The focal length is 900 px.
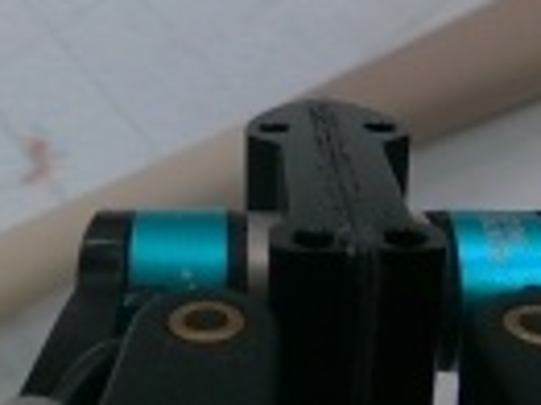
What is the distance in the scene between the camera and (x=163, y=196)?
6.52 inches

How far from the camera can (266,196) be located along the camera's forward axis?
9.2cm

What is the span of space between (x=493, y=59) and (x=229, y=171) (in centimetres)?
5.5

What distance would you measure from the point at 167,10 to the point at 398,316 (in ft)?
0.420

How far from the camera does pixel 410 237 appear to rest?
0.075 metres

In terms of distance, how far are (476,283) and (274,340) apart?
0.020 meters

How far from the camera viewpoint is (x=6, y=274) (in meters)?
0.160

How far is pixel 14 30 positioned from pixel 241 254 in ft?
0.411

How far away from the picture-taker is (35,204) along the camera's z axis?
6.56 inches

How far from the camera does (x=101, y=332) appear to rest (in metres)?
0.073

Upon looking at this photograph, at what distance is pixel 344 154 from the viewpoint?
0.285 feet

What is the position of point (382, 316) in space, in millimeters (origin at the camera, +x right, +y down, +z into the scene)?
(9, 9, 74)

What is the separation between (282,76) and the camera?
0.590 feet

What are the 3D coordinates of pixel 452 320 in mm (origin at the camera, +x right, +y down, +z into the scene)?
(15, 10, 77)

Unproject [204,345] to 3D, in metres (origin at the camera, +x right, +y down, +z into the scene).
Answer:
(-0.005, 0.010, 0.065)

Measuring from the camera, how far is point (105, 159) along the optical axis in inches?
6.73

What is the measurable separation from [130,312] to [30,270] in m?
0.089
